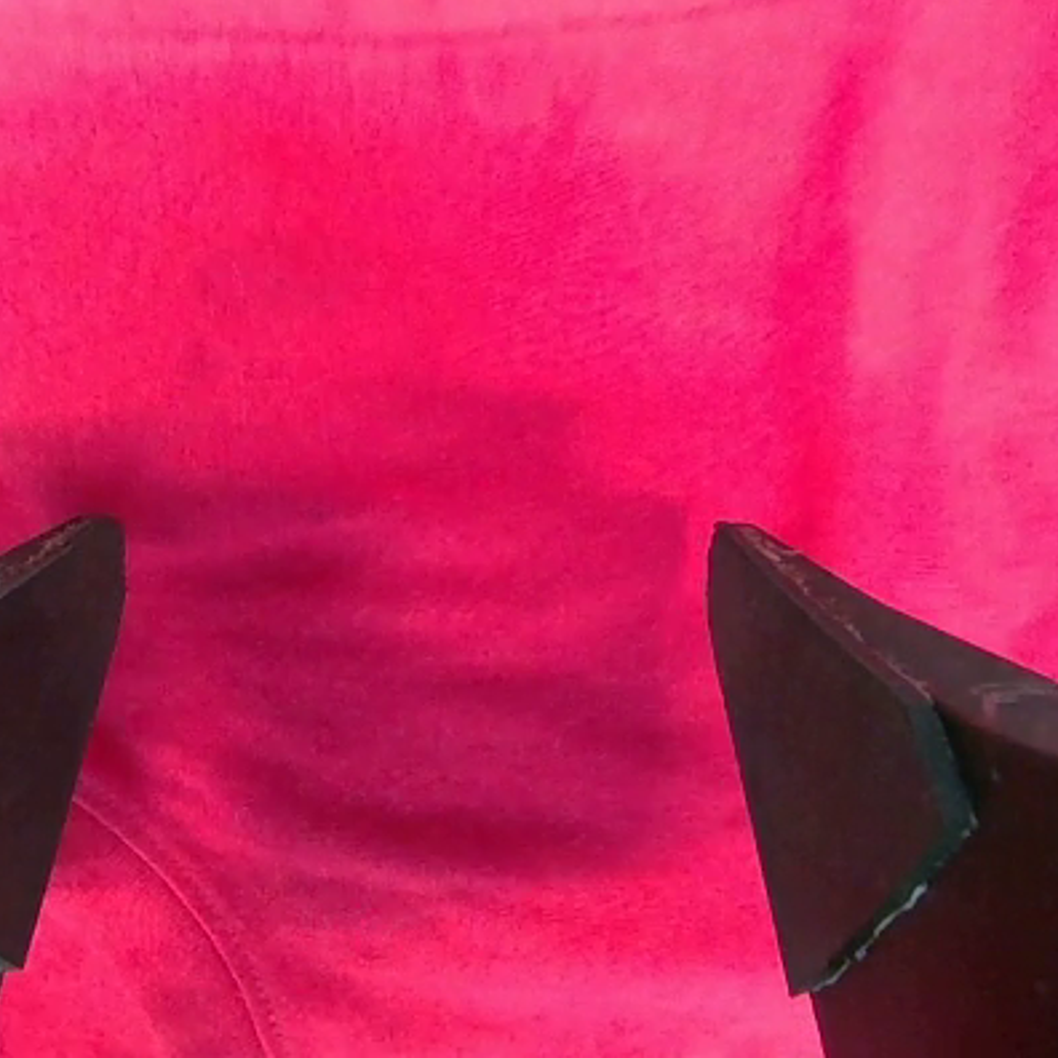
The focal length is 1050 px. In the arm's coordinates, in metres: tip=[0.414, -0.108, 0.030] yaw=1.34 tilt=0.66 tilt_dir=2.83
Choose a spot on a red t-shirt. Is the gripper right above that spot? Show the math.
Red t-shirt: at (447, 191)
Spot straight below the gripper: (409, 544)
Error right in the image: about 0.005 m
Error up in the image: about 0.048 m
Image right, in the arm's axes = (cos(yaw), sin(yaw)) = (cos(1.34), sin(1.34)) = (0.229, 0.973)
Image up, in the arm's axes = (-sin(yaw), cos(yaw)) = (-0.973, 0.229)
Move = error right * image right + error up * image up = 0.005 * (0.229, 0.973) + 0.048 * (-0.973, 0.229) = (-0.046, 0.016) m
Goal = tip + move = (0.414, -0.108) + (-0.046, 0.016) = (0.368, -0.092) m
Length of the move = sqrt((-0.046)^2 + 0.016^2) = 0.049 m
Lined up (within 0.02 m)? 0.049 >= 0.02, so no
